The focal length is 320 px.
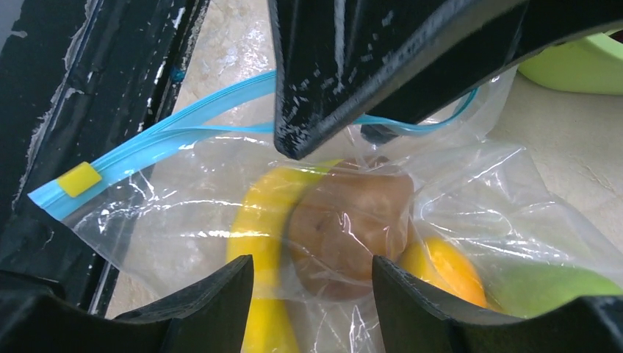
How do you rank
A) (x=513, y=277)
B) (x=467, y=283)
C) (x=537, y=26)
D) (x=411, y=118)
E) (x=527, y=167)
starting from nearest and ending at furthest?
(x=537, y=26), (x=411, y=118), (x=467, y=283), (x=513, y=277), (x=527, y=167)

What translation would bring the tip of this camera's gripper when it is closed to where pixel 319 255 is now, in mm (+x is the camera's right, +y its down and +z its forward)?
(4, 9, 44)

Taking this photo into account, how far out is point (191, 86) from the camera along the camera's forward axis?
23.6 centimetres

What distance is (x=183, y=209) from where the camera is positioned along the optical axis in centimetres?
22.2

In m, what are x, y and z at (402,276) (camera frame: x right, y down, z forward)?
(0.028, 0.032, 0.106)

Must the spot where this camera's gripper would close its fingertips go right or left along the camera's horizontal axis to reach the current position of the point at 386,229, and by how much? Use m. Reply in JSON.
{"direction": "right", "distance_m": 0.044}

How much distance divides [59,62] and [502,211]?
335 mm

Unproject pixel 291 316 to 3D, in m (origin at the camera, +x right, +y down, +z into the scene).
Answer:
(-0.016, 0.084, 0.197)

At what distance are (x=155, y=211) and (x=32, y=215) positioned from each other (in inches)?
3.16

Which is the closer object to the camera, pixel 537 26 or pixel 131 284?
pixel 537 26

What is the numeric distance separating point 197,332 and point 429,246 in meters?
0.151

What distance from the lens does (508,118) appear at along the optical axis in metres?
0.236

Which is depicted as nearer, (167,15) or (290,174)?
(290,174)

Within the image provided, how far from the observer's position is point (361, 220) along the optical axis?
0.632 feet

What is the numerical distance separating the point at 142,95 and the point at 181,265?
0.124 metres

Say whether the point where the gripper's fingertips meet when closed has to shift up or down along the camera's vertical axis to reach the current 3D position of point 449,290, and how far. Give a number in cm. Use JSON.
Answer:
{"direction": "down", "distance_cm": 2.3}

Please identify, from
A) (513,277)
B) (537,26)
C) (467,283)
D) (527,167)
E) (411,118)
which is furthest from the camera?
(527,167)

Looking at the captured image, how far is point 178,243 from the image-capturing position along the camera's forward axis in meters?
0.218

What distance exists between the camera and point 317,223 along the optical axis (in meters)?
0.193

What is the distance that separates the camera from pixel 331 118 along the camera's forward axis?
0.292 feet

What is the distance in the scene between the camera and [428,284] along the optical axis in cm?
10.0

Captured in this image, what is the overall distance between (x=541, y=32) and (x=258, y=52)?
7.35 inches

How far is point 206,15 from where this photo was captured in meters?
0.244

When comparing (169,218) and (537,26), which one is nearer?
(537,26)

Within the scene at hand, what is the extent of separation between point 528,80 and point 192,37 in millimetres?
258

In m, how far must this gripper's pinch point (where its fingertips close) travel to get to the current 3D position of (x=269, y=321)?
0.062

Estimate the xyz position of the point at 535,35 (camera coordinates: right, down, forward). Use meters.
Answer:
(0.073, -0.049, 0.106)
